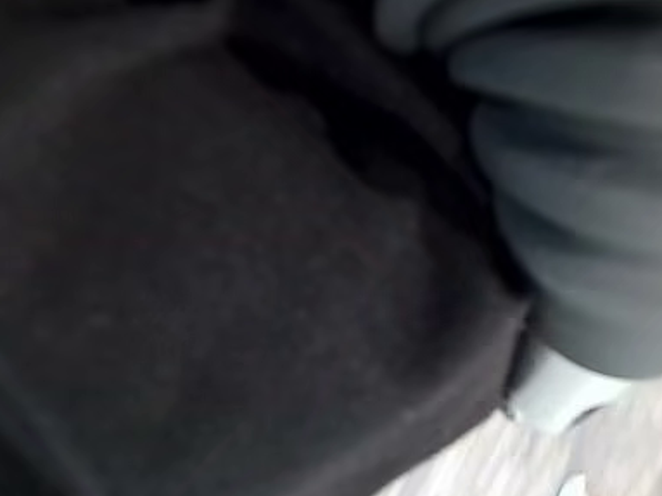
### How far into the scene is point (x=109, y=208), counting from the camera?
0.083 meters.

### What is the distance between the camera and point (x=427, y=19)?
0.064 meters.

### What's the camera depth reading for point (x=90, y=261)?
0.083 meters.

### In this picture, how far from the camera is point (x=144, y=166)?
0.083 meters.

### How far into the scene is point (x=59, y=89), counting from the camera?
0.082 meters.

